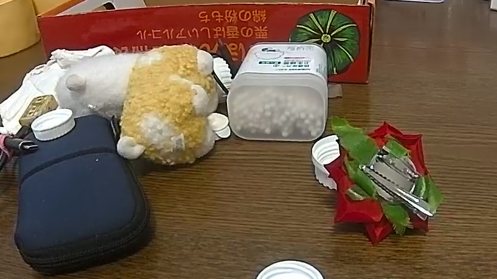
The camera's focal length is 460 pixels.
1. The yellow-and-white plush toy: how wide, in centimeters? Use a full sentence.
The width across the yellow-and-white plush toy works out to 5.7cm.
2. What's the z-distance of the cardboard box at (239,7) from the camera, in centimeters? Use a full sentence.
In camera coordinates, the cardboard box at (239,7) has a depth of 37.2cm.
